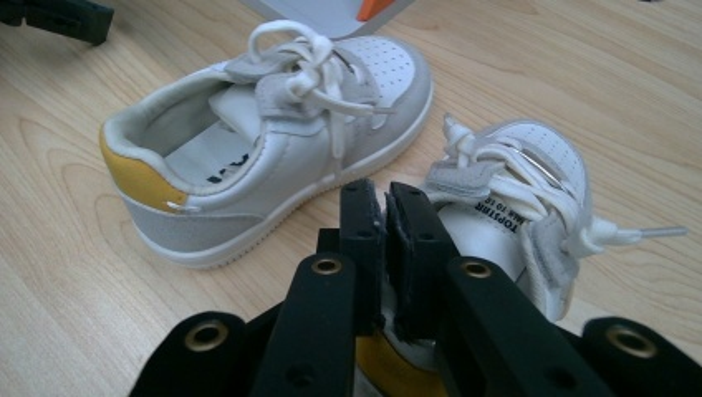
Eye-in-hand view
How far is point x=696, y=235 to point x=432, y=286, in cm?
They're about 19.0 cm apart.
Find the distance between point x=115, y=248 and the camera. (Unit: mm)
170 mm or so.
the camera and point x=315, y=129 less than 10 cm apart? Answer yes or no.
no
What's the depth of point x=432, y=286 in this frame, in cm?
Somewhere near 8.0 cm.
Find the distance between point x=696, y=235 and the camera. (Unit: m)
Looks like 0.183 m.
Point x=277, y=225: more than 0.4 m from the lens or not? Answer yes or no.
no
